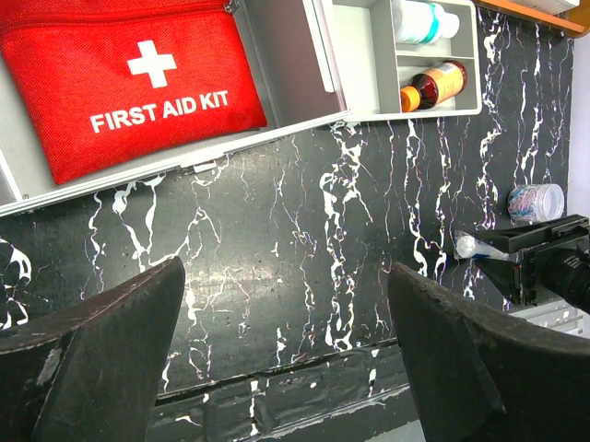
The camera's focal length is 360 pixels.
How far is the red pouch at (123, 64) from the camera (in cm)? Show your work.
True size: about 18.0 cm
Edges: (21, 94), (237, 33)
Size in the image = sqrt((237 - 21)^2 + (94 - 33)^2) = 224 px
Depth = focal length * true size / size in the image = 360 * 18.0 / 224 = 28.9 cm
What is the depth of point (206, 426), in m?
0.367
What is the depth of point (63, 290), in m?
0.300
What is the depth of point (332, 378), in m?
0.436
